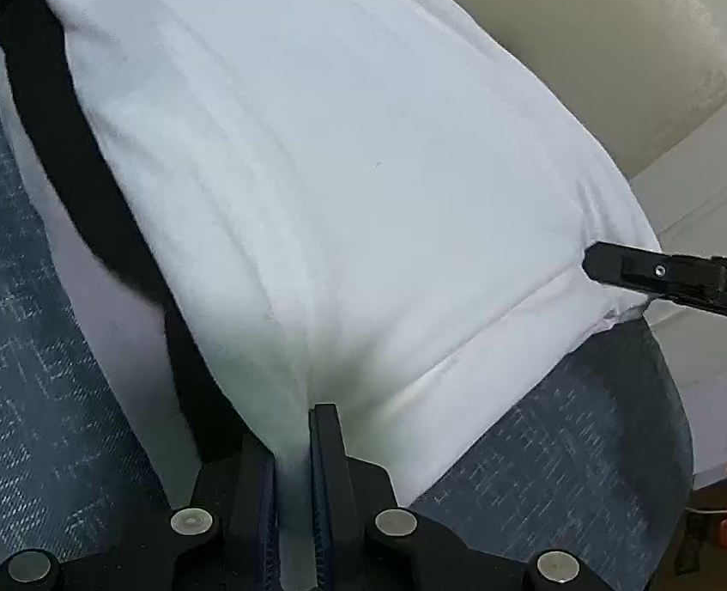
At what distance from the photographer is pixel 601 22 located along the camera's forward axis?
1.171 feet

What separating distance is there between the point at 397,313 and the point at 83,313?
0.396 ft

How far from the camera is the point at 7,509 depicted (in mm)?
145

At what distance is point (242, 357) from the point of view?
119 millimetres

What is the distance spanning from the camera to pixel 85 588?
0.06 m

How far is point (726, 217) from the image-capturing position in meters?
0.38

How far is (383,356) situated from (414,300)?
22 millimetres

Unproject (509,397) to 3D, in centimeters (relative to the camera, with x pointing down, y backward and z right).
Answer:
(3.5, -17.7, 5.1)

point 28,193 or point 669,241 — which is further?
point 669,241

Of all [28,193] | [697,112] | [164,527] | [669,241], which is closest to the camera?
[164,527]

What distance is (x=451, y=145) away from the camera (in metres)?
0.20

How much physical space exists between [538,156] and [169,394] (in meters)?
0.18

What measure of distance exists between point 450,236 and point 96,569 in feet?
0.48

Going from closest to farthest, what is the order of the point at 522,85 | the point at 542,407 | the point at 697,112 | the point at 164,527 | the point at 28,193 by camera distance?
the point at 164,527 → the point at 28,193 → the point at 522,85 → the point at 542,407 → the point at 697,112

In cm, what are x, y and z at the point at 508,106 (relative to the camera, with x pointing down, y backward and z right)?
(-8.7, -23.0, 7.0)

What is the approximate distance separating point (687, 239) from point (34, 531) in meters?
0.50

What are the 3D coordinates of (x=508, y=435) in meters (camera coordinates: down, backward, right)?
(0.075, -0.274, 0.080)

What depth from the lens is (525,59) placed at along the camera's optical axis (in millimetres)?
412

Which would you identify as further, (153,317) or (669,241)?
(669,241)

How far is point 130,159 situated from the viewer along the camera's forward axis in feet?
0.42

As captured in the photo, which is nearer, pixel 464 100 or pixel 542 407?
pixel 464 100

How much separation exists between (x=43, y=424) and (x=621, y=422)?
35.3 cm

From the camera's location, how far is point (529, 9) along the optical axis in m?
0.39
